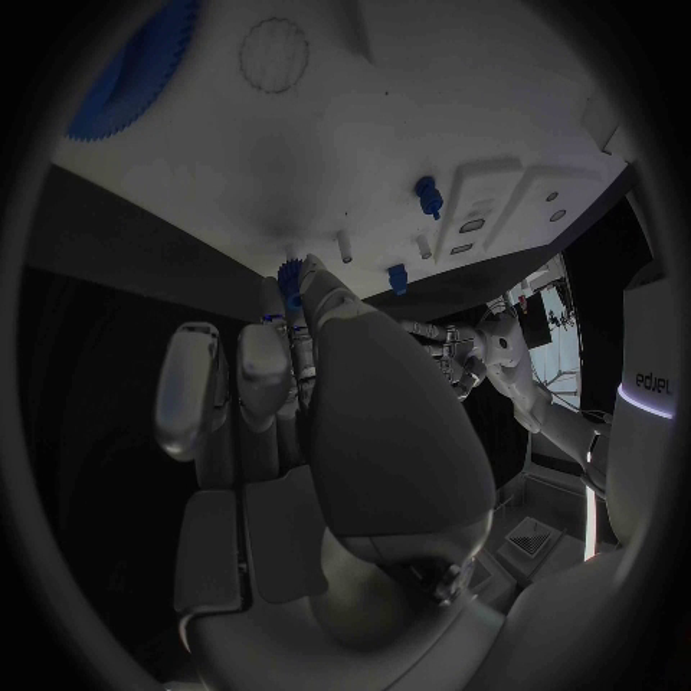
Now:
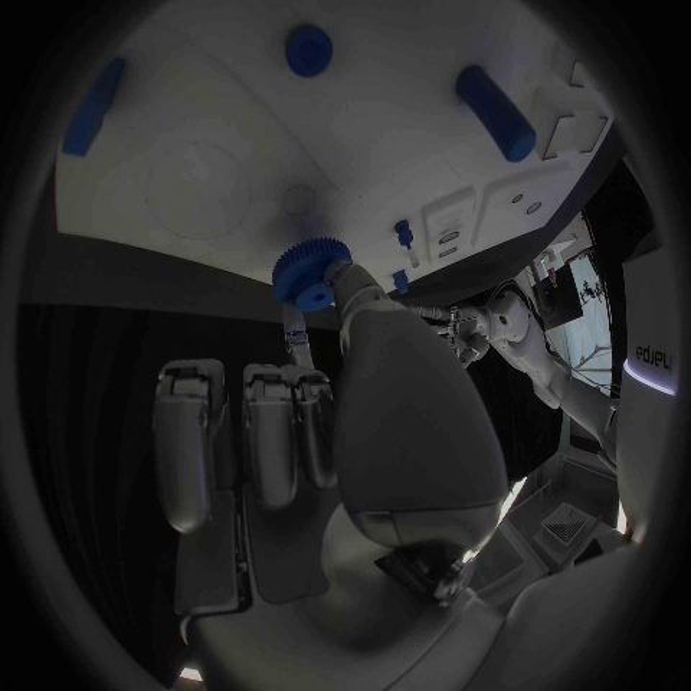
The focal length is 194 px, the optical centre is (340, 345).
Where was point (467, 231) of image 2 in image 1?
[490, 223]
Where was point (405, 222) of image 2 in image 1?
[431, 180]
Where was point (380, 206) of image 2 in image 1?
[410, 136]
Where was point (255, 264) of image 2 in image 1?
[190, 200]
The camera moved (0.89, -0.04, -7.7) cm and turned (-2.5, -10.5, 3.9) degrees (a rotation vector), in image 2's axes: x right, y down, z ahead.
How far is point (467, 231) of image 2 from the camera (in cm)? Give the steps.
In image 1: (490, 223)
Lens distortion: too large to triangulate
Estimated depth: about 17.7 cm
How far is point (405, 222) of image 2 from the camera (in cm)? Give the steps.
In image 1: (431, 180)
Lens distortion: too large to triangulate
Estimated depth: about 16.0 cm
